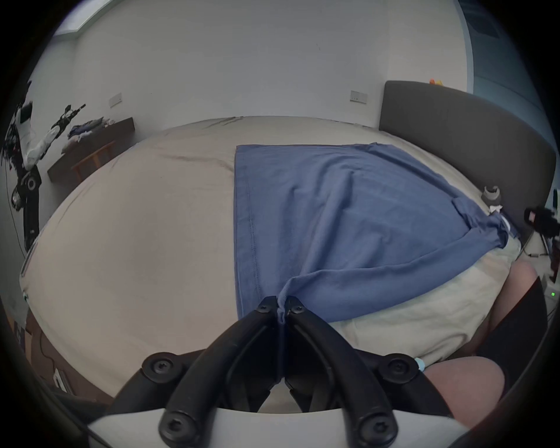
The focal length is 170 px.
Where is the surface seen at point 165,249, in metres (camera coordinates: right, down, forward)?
(-0.137, 0.030, 0.168)

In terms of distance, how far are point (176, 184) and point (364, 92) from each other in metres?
1.593

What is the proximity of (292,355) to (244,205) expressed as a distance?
7.41 inches

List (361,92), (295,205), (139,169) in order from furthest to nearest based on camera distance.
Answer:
(361,92) → (139,169) → (295,205)

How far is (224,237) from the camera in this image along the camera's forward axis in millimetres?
185

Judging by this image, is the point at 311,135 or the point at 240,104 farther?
the point at 240,104

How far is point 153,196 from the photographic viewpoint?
255mm

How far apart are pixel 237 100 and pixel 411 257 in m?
1.411

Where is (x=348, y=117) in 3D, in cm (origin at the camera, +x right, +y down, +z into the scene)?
(60.1, -93.5, 118.6)

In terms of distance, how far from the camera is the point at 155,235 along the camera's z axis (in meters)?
0.184

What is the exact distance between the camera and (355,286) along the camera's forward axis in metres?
0.136

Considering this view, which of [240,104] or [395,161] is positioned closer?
[395,161]

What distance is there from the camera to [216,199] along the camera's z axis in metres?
0.242

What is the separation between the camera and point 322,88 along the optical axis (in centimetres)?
102.1

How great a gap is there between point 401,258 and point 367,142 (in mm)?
629

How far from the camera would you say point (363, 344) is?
0.360 feet

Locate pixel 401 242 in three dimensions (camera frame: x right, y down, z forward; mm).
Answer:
(154, 24, 175)

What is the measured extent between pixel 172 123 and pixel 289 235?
152.0 cm

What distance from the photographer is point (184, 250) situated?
6.64 inches

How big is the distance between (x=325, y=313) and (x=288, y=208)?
0.133 m

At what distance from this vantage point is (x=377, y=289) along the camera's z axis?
0.134 meters

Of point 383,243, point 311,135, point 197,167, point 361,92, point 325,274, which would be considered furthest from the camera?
point 361,92

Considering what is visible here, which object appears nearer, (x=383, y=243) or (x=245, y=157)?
(x=383, y=243)
